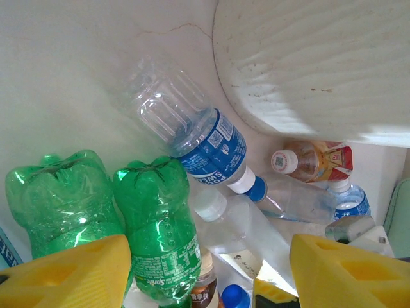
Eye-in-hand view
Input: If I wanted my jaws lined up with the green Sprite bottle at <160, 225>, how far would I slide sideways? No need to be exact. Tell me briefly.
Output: About 37 mm to the left, I think.
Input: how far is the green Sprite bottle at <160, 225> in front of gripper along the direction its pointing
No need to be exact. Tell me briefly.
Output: The green Sprite bottle at <160, 225> is 85 mm ahead.
